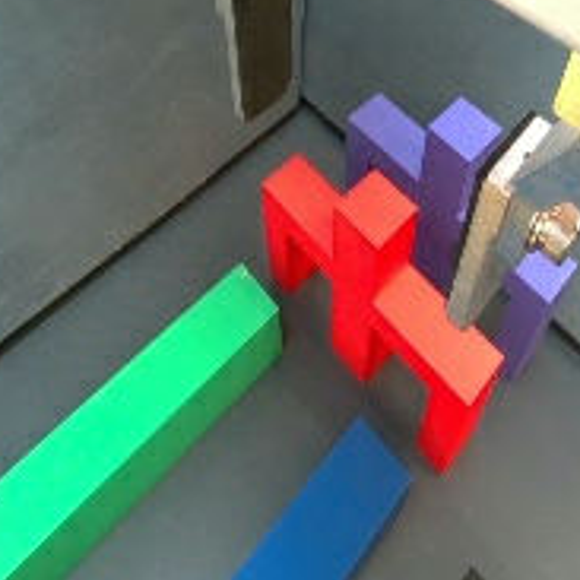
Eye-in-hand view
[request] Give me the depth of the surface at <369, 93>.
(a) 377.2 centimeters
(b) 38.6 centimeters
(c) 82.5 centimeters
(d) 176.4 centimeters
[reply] b
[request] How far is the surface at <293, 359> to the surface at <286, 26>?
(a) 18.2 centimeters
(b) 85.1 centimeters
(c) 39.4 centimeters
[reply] a
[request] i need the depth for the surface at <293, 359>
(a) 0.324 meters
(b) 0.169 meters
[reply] a
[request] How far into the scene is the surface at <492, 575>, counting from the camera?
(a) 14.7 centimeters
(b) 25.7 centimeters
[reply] b
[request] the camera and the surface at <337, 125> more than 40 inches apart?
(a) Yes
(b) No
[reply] b
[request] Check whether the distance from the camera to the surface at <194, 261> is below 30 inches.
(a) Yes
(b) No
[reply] a
